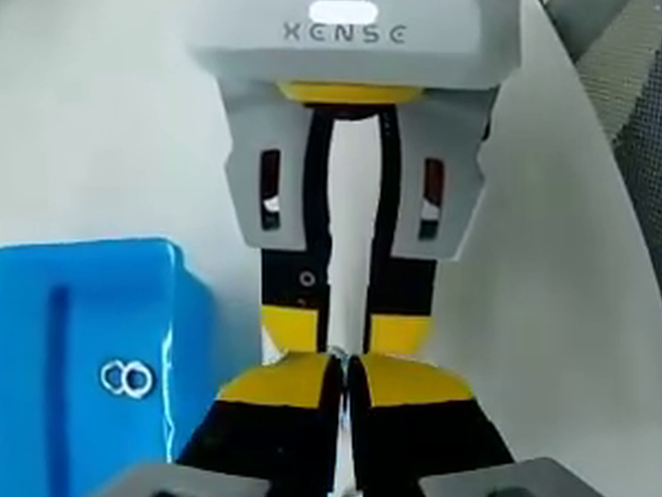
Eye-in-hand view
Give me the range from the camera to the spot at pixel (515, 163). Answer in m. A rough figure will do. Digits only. 0.25
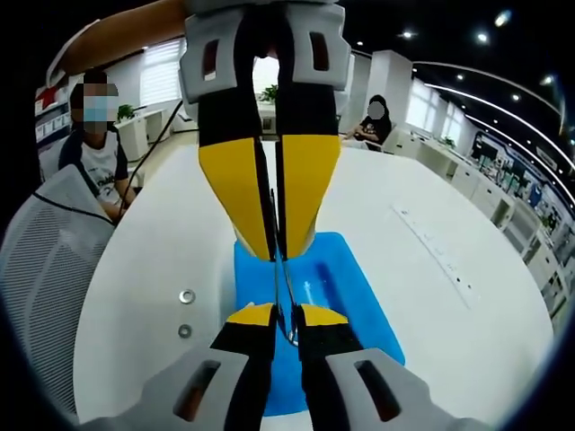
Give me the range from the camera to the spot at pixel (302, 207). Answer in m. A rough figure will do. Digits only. 0.07
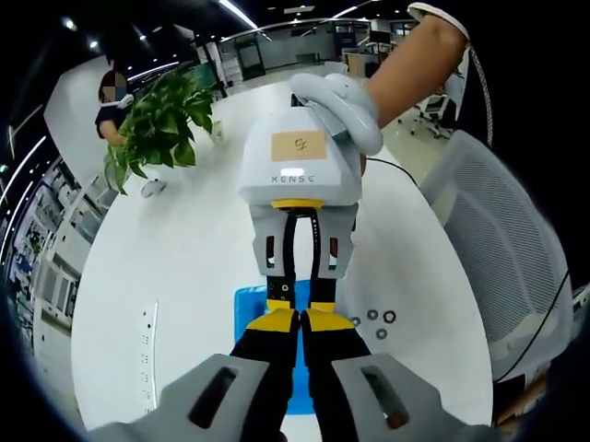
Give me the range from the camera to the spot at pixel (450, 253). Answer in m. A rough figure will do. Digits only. 0.26
